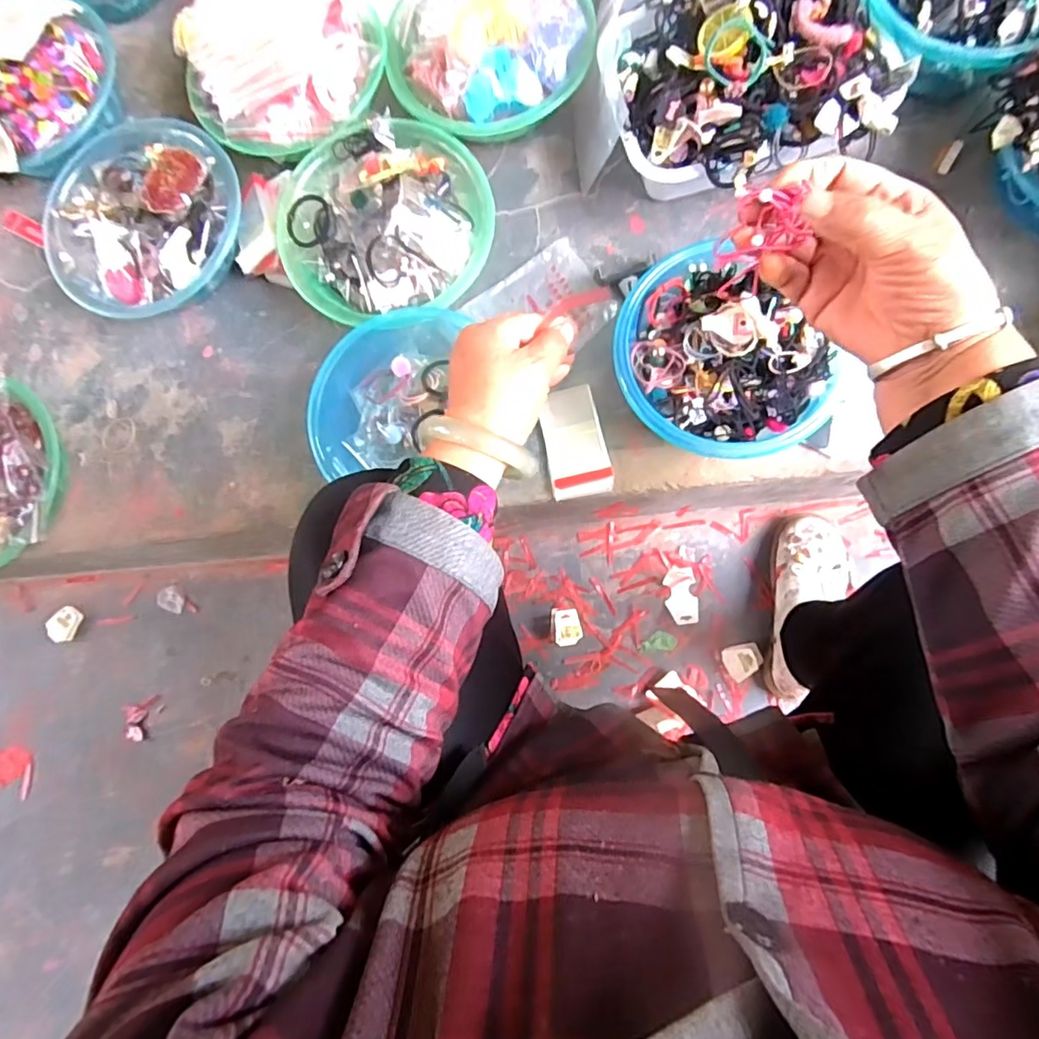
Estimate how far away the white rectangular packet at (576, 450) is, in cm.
63.7
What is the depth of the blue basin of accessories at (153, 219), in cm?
67.7
